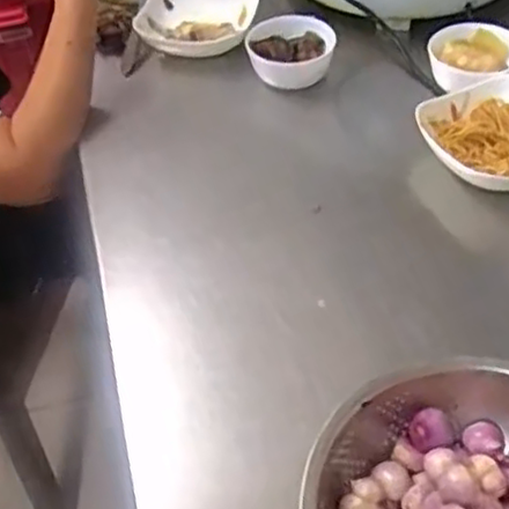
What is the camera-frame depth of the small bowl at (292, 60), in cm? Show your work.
Opposite edges: (244, 45), (336, 45)
Physical size parallel to the image plane ≈ 11.4 cm
Size in pixels = 336 - 244 = 92 px
Focal length ≈ 760 px
Distance = focal length × physical size / size in pixels = 760 × 11.4 / 92 = 94.2 cm
